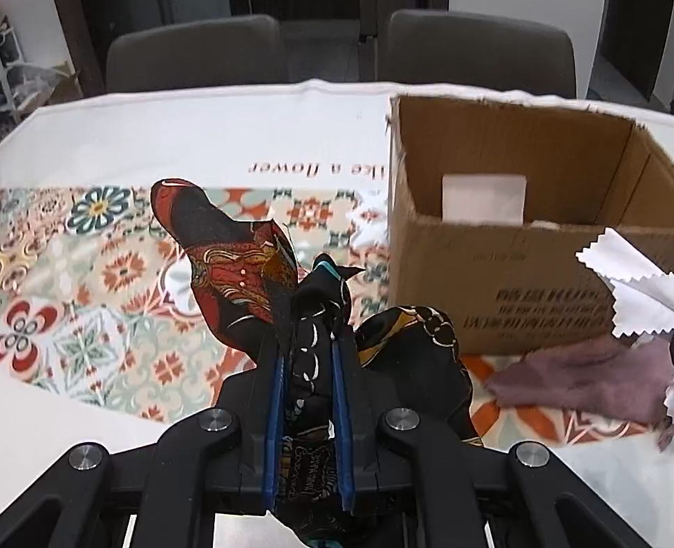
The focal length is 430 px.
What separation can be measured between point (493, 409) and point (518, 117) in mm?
237

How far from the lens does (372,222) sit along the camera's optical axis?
0.448 m

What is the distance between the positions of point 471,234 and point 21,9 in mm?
2108

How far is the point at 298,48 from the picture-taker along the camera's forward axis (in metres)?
2.710

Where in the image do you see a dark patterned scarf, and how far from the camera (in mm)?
(236, 266), 128 mm

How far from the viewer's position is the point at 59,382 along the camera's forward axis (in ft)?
1.058

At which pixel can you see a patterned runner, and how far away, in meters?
(91,308), 0.377 meters

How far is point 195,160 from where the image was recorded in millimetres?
544

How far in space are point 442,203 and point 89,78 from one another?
1.886 metres

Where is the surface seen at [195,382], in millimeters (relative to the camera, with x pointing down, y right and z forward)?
(92, -115, 331)

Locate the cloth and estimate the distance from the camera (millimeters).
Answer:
(651, 294), 142 millimeters

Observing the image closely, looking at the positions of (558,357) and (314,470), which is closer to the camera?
(314,470)

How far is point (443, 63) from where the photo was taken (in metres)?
0.677

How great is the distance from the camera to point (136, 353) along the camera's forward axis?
1.141ft

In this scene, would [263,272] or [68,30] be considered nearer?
[263,272]

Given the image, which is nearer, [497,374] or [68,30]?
[497,374]

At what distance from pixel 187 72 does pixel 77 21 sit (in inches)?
50.01

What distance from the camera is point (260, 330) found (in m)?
0.115

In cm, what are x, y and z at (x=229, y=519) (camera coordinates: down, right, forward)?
(17.5, -7.2, 25.7)

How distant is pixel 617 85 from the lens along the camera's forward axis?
241.7 centimetres
